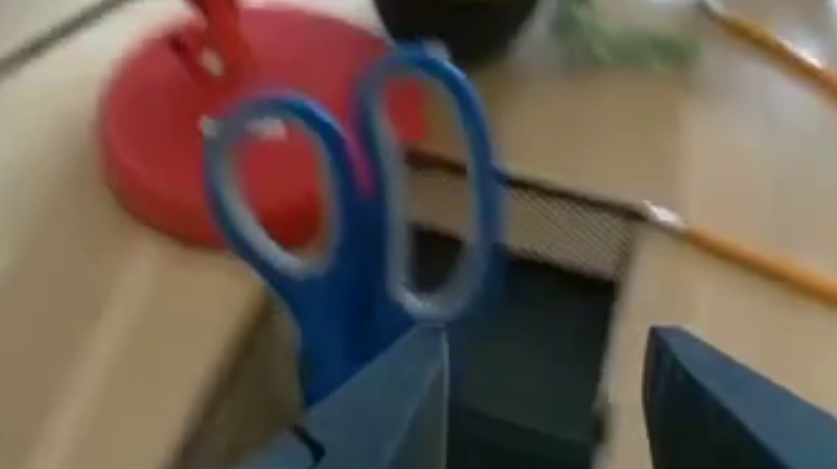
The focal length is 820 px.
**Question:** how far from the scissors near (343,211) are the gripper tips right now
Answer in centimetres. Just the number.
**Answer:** 10.9

